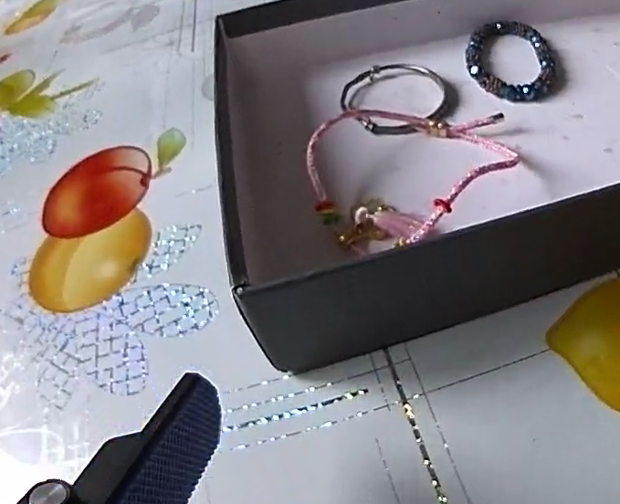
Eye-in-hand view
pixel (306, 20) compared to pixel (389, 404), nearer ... pixel (389, 404)
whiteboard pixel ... not in frame
